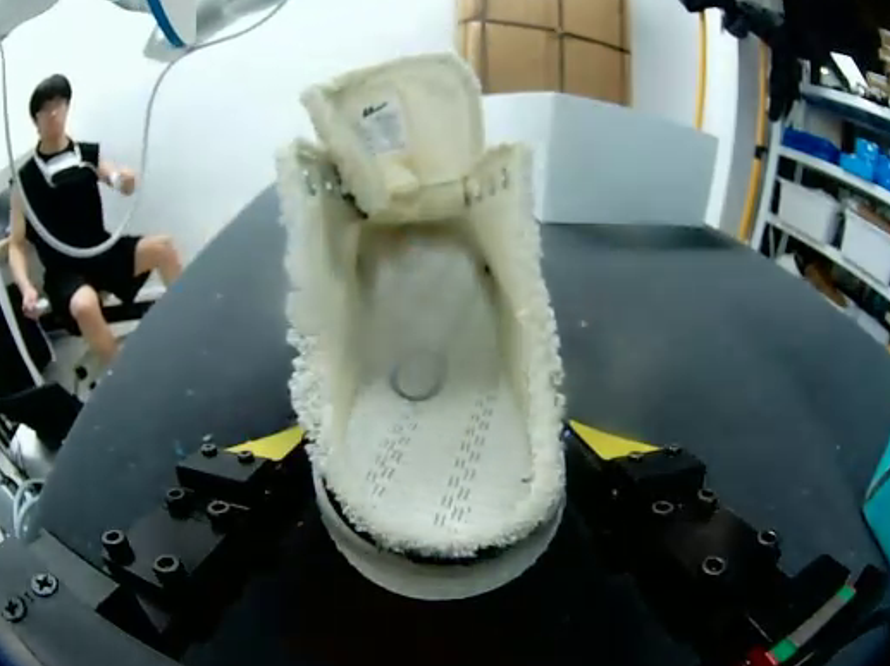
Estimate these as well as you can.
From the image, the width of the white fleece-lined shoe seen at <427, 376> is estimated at 3.1 inches.
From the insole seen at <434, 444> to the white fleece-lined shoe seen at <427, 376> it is 1.2 inches.
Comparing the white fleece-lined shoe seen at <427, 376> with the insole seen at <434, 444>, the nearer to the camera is the insole.
